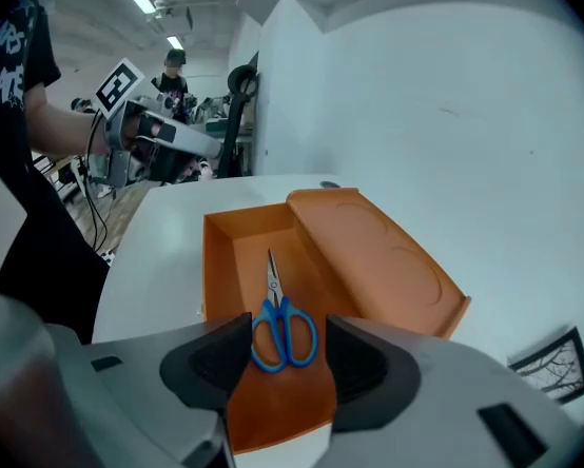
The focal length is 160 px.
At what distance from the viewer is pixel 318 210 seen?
0.256m

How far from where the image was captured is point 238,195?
40.1 centimetres

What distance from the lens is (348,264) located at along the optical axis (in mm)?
186

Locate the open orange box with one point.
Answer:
(217, 270)

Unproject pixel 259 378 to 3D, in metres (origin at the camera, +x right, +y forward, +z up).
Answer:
(-0.032, 0.128, -0.150)

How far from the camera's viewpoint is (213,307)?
5.57 inches

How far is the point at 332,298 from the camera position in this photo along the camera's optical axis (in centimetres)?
20.7

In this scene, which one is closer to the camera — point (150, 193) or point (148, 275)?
point (148, 275)

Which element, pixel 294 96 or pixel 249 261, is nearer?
pixel 249 261

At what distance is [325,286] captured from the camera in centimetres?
22.0

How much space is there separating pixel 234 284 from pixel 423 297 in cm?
24.3

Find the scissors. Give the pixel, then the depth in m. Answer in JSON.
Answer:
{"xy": [283, 327], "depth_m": 0.173}

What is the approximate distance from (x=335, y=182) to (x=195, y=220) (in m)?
0.475

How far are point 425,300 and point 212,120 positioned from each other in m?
1.933

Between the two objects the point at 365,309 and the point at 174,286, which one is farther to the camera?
the point at 174,286

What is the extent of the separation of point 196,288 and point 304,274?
16.0 cm

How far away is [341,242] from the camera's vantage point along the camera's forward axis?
0.211m

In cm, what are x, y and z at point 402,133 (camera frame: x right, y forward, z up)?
(29.7, 33.7, 26.8)

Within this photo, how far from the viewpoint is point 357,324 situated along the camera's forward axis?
8.8 cm
